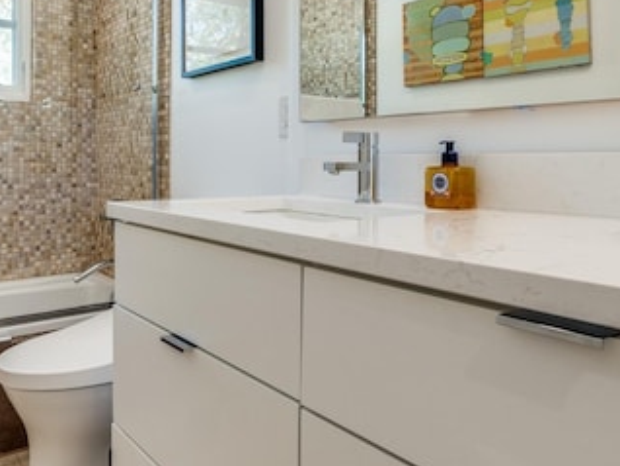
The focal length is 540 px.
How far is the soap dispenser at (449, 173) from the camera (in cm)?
106.9
